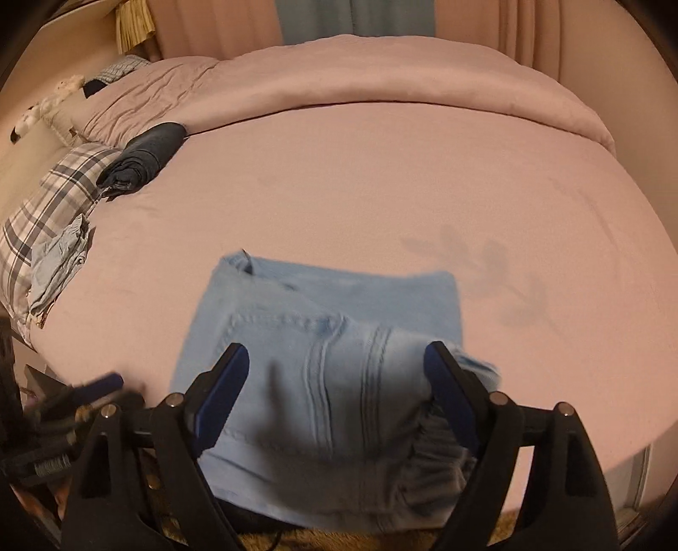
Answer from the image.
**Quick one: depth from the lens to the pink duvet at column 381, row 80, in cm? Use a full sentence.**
The pink duvet at column 381, row 80 is at a depth of 40.7 cm.

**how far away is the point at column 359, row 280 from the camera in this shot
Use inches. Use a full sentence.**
Looking through the camera, the point at column 359, row 280 is about 8.7 in away.

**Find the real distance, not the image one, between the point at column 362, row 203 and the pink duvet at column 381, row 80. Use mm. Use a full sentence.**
In the real scene, the point at column 362, row 203 and the pink duvet at column 381, row 80 are separated by 335 mm, point to point.

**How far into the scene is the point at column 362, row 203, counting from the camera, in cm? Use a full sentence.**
From where the picture was taken, the point at column 362, row 203 is about 29.1 cm away.

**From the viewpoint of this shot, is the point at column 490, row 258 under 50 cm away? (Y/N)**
Y

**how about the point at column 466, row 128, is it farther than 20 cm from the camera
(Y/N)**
Y

